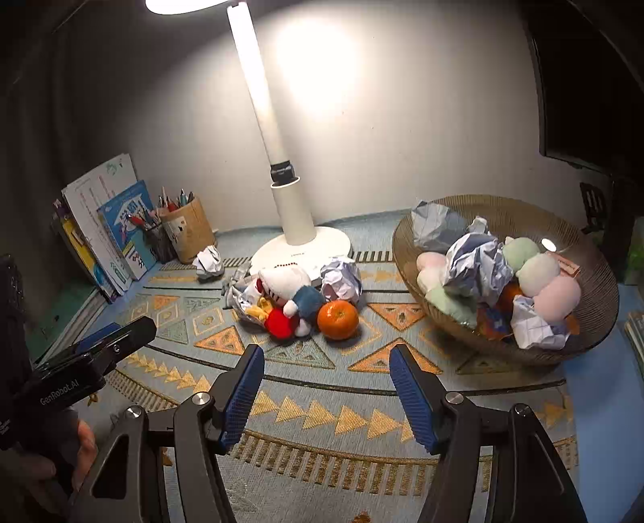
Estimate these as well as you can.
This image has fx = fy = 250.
Q: Estimate the distance between the camera and the point at 240,91. (Unit: millimetres) Reply in plain English.
A: Seen from the camera, the point at 240,91 lies at a depth of 307 mm.
Q: Which is nearer to the camera, would you say: the point at 472,379 or the point at 195,152? Reply in plain English.
A: In this photo, of the point at 472,379 and the point at 195,152, the one closer to the camera is the point at 472,379.
Q: Which sits closer to the camera, the point at 426,118 or the point at 262,204, in this frame? Reply in plain English.
A: Looking at the point at 426,118 and the point at 262,204, what sits nearer the lens is the point at 426,118.
Q: how far is the point at 426,118 from the point at 240,91 in real life
(Unit: millimetres) Reply in plain English.
A: The real-world distance between the point at 240,91 and the point at 426,118 is approximately 306 mm.
